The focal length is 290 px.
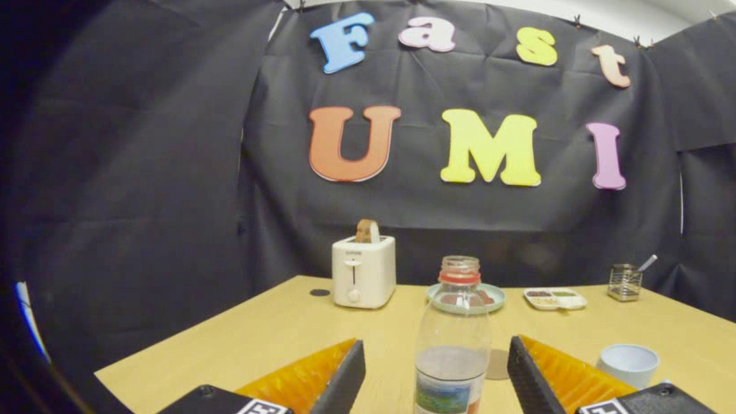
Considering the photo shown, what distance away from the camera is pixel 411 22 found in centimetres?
106.2

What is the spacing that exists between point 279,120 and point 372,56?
0.47 meters

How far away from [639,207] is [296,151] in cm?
134.0

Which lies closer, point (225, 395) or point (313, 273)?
point (225, 395)

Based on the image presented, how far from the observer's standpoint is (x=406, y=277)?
0.91m

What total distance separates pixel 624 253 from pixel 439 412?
1076 mm

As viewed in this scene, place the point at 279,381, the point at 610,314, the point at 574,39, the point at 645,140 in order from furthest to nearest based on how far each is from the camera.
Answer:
the point at 574,39
the point at 645,140
the point at 610,314
the point at 279,381

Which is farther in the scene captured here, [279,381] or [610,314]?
[610,314]

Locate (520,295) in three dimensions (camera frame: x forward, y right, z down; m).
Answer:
(0.667, 0.394, 0.265)

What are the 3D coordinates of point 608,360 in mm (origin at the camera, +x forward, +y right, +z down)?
(181, 234, 178)

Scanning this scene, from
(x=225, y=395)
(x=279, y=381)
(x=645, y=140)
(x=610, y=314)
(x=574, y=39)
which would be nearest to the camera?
(x=225, y=395)

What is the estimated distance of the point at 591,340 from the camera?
34.5 cm

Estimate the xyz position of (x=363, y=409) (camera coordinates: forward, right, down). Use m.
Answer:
(0.257, -0.022, 0.257)

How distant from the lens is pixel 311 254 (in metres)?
1.00

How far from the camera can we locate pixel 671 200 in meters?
0.73

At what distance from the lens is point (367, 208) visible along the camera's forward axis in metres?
0.97

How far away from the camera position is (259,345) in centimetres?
44.6

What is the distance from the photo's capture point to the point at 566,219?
0.83 meters

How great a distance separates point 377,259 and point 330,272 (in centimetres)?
38.6

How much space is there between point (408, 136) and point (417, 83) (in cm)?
26.2

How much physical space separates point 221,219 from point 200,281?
0.839 feet

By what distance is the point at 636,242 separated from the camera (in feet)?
2.51
